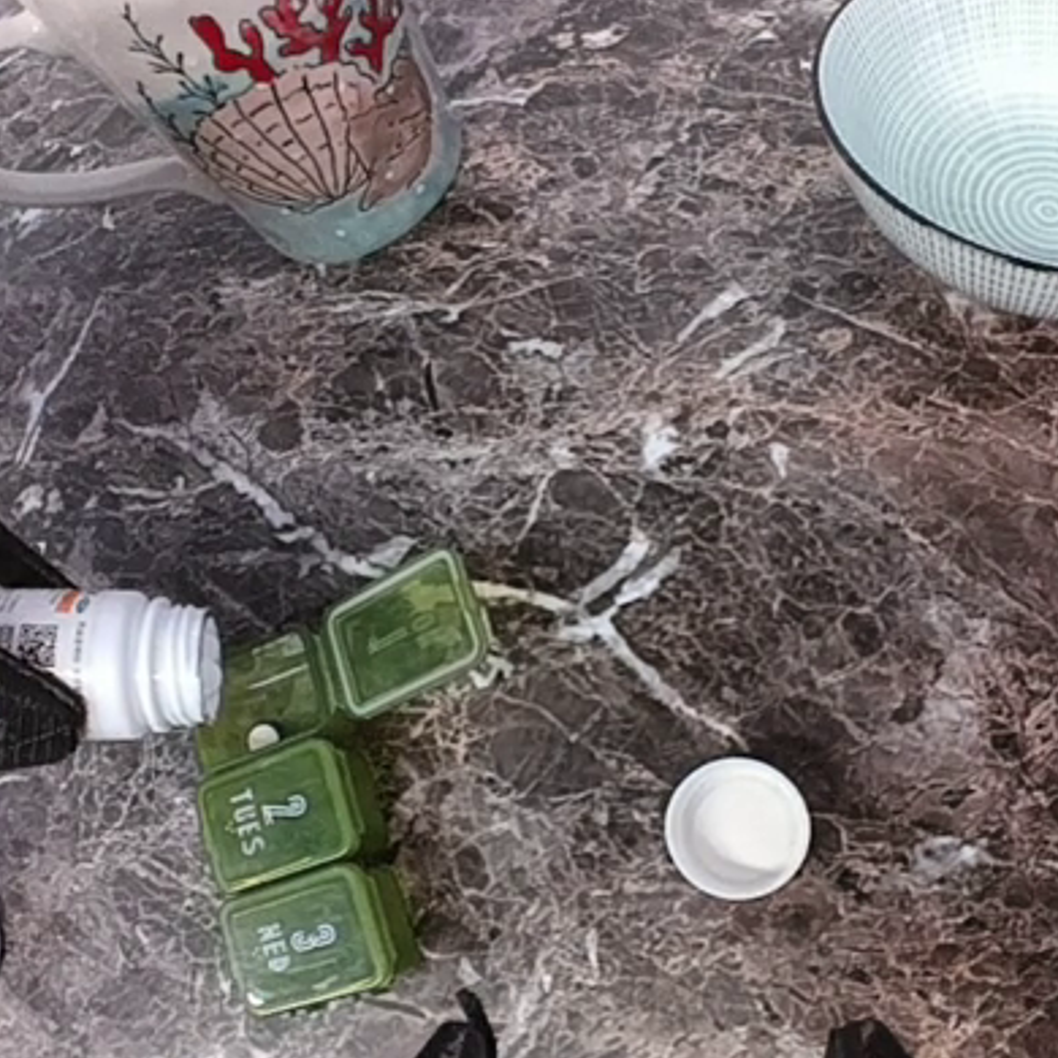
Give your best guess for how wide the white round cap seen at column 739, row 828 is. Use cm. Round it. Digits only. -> 3
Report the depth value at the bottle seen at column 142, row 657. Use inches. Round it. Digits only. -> 7
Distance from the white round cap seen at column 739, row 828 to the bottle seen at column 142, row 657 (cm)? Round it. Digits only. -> 13
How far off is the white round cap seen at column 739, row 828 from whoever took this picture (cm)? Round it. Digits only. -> 19
